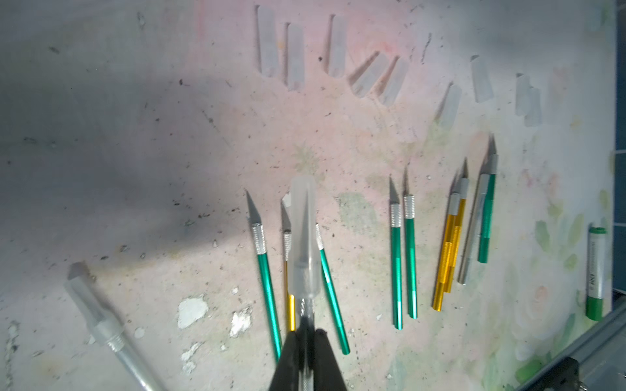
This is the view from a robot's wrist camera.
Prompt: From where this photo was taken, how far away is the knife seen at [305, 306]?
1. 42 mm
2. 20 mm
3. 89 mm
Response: 3.

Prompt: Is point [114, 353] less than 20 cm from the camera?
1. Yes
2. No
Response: 1.

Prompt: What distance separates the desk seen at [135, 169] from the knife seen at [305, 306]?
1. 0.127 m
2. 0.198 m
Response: 1.

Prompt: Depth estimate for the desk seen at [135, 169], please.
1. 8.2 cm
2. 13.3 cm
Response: 2.

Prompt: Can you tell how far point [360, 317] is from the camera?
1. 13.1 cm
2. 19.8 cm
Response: 2.

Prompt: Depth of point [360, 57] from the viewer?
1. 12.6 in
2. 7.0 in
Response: 2.

